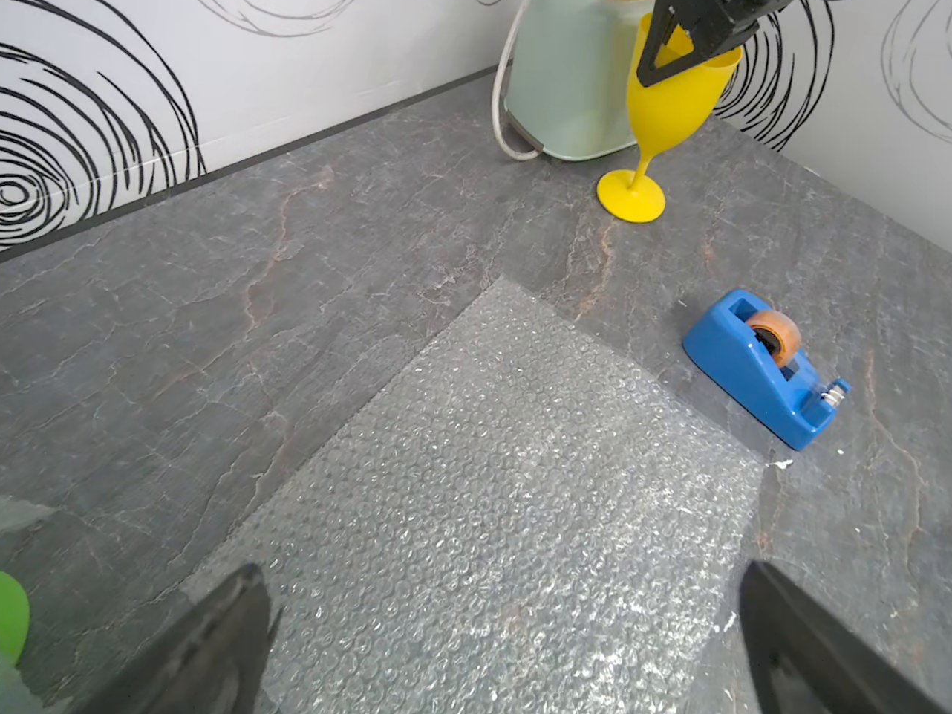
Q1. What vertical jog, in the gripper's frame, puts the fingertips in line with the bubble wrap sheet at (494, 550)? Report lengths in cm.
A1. 18.5 down

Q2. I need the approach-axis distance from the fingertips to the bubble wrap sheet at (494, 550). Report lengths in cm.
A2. 14.8

